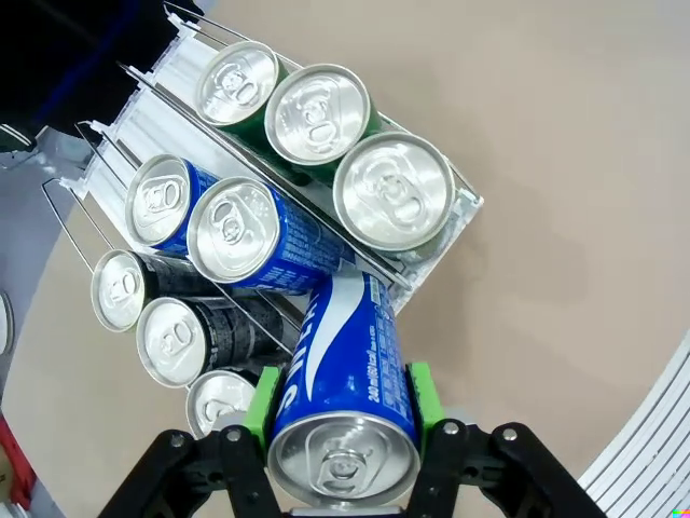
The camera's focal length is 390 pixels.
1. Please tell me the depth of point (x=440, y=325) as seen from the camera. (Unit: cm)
29.3 cm
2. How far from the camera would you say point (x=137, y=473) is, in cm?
8.3 cm
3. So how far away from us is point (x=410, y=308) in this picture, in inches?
11.8 in
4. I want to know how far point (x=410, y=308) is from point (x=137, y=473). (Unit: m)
0.241 m
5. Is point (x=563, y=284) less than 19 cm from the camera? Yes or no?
no
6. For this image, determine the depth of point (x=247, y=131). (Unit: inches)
7.6 in
